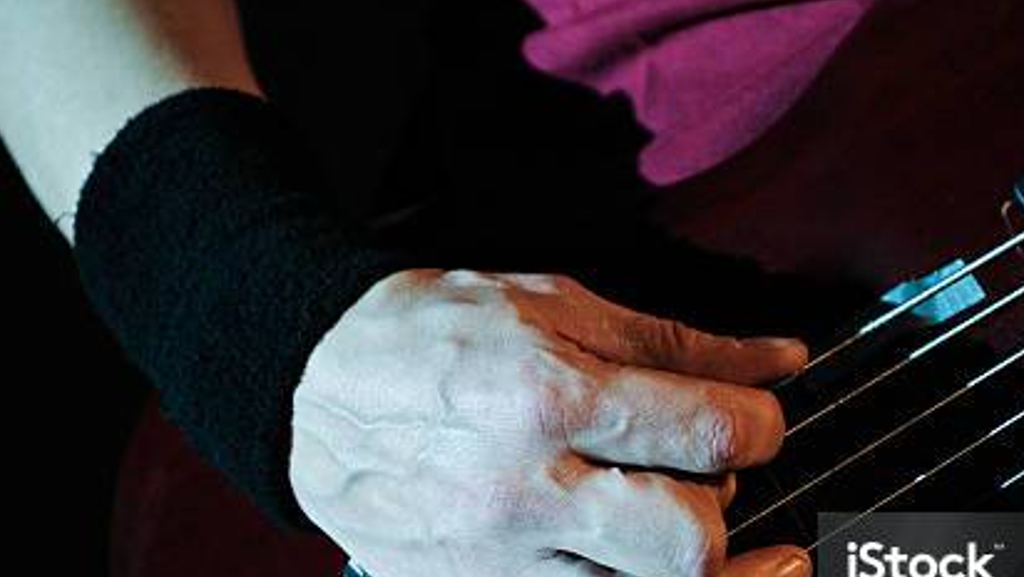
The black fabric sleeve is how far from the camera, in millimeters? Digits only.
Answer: 634
